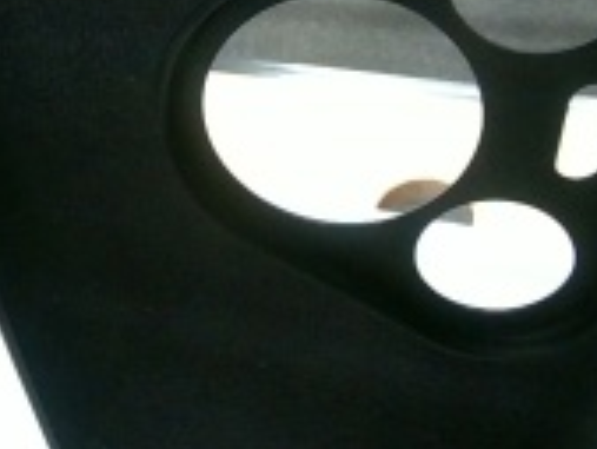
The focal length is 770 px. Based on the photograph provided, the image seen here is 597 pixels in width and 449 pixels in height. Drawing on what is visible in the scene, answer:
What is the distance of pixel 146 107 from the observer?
72 millimetres

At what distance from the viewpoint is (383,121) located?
0.444m

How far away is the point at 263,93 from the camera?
1.558 feet

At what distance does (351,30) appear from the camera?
1.513 metres

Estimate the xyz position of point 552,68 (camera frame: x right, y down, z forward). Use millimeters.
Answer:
(22, -14, 69)

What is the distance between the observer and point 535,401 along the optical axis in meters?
0.088

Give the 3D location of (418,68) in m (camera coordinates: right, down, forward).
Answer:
(0.216, -0.285, 1.415)

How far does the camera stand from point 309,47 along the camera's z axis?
1.500m

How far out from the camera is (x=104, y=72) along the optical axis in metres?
0.070

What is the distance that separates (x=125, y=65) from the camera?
0.069 m

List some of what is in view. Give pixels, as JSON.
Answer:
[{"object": "case", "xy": [68, 213]}]

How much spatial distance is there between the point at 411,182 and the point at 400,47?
1096mm

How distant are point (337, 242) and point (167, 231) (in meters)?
0.017
